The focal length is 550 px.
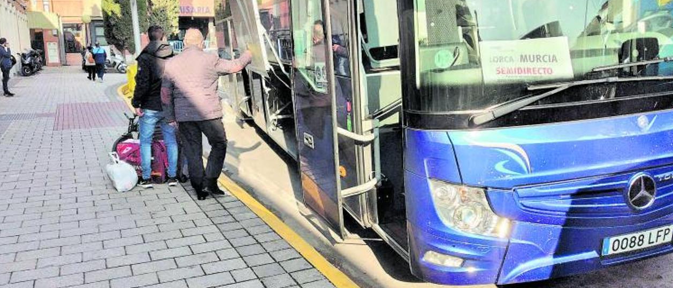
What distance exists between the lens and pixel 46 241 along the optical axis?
4.49 m

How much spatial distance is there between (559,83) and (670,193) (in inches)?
37.6

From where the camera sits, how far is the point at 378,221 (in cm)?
387

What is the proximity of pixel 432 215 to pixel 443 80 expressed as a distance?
0.72m

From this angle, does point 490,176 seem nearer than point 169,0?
Yes

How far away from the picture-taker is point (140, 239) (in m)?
4.52

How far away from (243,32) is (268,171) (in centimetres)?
183

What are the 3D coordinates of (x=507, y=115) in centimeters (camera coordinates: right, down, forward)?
(88, -15, 282)

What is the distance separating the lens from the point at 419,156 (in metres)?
2.97

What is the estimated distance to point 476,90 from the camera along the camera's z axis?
2.85m

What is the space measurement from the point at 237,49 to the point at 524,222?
20.9 ft

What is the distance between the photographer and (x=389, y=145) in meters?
4.24

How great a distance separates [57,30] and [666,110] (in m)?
44.2

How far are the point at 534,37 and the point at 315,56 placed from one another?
5.62ft

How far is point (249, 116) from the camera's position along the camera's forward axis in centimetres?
924

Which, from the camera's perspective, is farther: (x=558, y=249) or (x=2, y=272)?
(x=2, y=272)

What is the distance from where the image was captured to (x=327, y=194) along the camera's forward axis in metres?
4.05

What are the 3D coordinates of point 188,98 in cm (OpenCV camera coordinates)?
(-139, -43, 514)

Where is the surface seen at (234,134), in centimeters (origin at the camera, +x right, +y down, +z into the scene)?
(-173, -15, 929)

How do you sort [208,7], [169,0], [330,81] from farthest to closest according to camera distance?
1. [208,7]
2. [169,0]
3. [330,81]

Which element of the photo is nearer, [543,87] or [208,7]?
[543,87]

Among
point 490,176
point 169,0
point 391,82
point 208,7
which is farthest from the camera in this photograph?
point 208,7

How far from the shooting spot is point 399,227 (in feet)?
12.8
